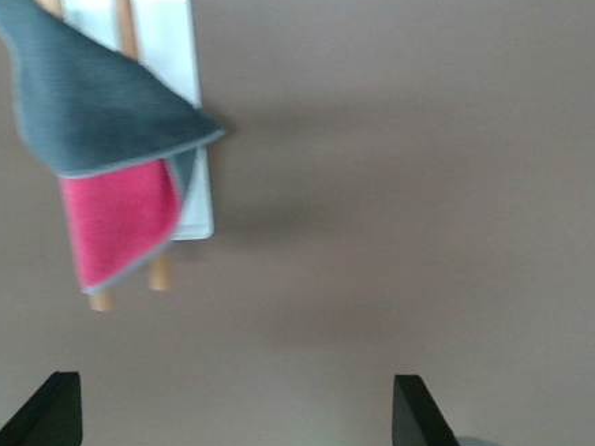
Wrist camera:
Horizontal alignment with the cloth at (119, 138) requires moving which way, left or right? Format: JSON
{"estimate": "left"}

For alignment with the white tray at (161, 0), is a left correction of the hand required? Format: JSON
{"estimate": true}

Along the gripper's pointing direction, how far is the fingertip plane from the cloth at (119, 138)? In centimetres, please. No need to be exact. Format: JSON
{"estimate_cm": 21}

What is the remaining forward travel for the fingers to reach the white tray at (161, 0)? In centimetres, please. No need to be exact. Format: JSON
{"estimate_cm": 30}

